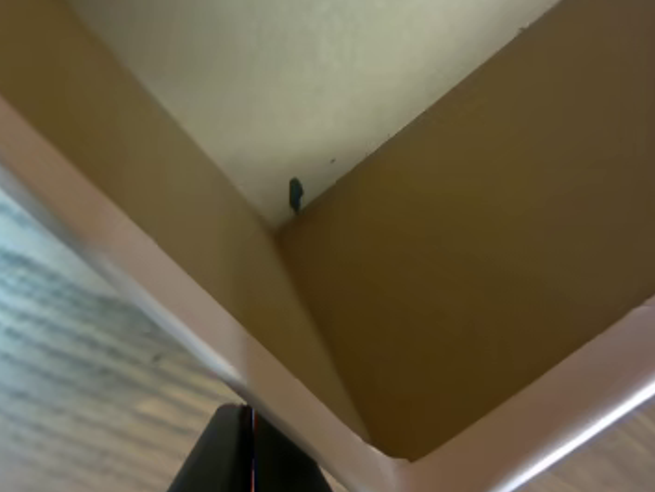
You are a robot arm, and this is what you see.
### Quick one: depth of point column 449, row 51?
about 0.16 metres

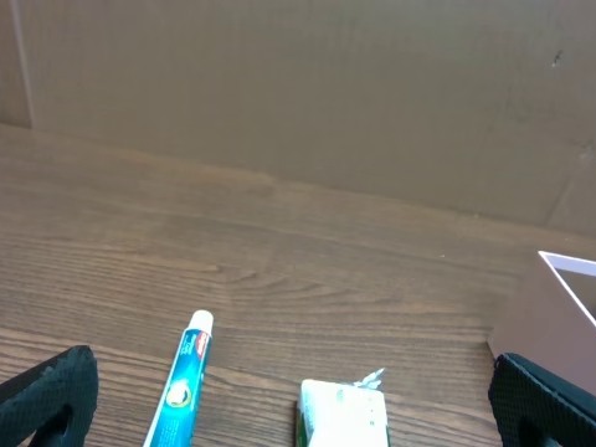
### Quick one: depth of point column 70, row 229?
about 0.41 metres

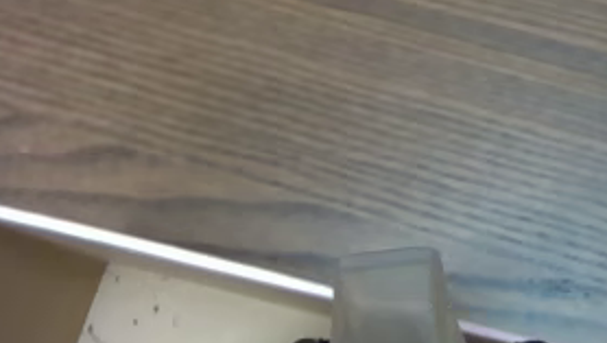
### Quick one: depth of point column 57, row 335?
about 0.26 metres

